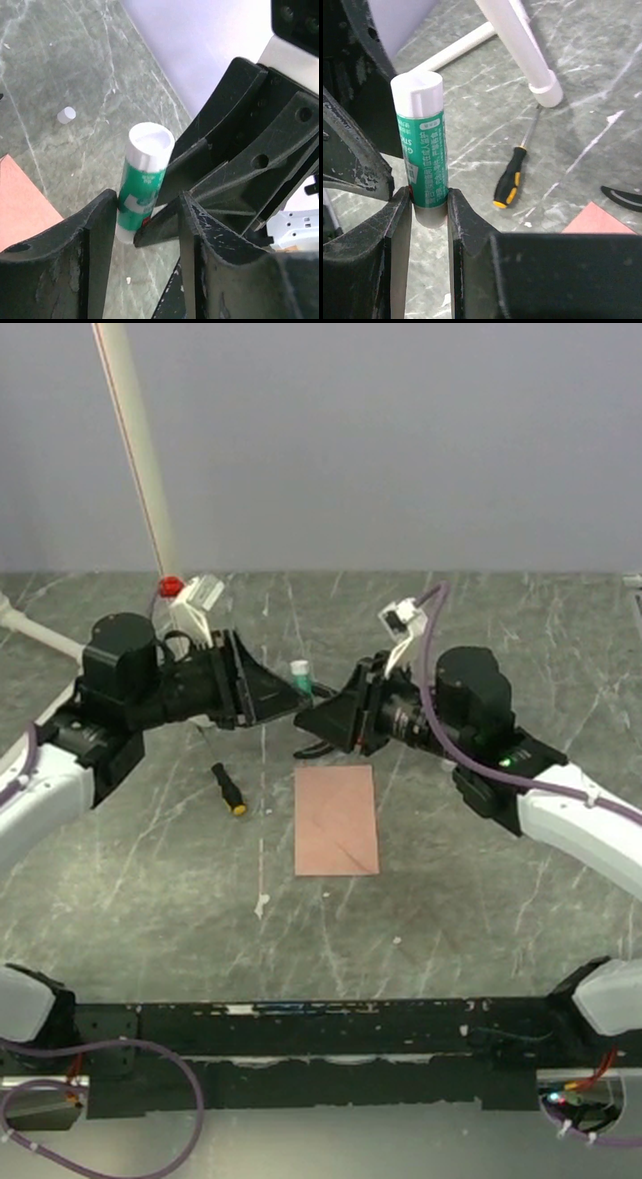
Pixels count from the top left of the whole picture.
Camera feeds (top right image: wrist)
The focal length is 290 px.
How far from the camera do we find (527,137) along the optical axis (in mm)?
410

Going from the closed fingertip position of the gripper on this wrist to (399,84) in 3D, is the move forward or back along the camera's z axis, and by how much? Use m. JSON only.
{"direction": "back", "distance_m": 0.045}

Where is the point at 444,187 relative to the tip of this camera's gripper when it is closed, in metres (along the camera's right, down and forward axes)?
(0.009, -0.005, -0.014)

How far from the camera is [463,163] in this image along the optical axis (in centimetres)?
44.6

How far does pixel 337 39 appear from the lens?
14.6 centimetres

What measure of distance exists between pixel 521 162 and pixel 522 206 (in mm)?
57

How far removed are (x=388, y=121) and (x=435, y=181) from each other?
50 mm

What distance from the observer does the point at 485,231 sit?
0.295ft

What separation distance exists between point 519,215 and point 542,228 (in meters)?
0.03

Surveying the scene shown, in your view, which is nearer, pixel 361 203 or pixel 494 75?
pixel 494 75

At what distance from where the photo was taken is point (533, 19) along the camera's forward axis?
495 mm

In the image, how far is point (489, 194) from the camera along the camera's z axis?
40.5cm

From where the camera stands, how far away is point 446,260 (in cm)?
39.4

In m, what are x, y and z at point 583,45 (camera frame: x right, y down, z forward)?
(0.141, -0.161, 0.428)

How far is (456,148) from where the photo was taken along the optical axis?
46.5cm

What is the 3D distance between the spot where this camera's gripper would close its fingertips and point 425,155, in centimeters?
3.6

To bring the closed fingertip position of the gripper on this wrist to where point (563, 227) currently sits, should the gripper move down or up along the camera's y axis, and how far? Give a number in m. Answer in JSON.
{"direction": "down", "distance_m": 0.059}

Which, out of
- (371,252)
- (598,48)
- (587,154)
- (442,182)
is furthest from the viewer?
(598,48)

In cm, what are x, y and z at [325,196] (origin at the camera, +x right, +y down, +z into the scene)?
(-33.3, 7.9, 57.4)

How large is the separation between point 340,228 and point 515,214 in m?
0.35

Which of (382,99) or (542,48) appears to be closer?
(382,99)

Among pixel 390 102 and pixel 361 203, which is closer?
pixel 390 102

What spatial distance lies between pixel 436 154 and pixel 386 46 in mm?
641

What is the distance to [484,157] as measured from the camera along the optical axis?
1.415 feet

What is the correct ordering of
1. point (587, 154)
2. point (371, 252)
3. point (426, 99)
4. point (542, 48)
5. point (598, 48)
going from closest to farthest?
point (371, 252)
point (426, 99)
point (587, 154)
point (598, 48)
point (542, 48)

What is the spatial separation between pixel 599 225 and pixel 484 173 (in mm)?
161

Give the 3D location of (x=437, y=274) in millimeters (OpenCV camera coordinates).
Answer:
(-62, 159, 392)
